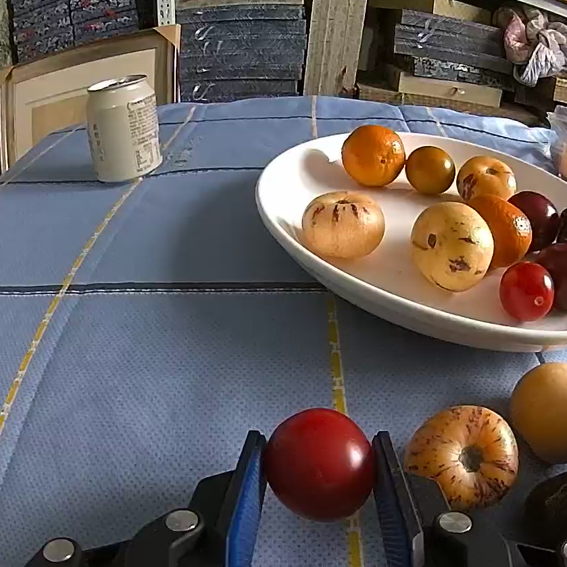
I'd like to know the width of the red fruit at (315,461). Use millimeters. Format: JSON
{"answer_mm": 30}

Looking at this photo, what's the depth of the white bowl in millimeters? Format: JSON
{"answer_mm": 158}

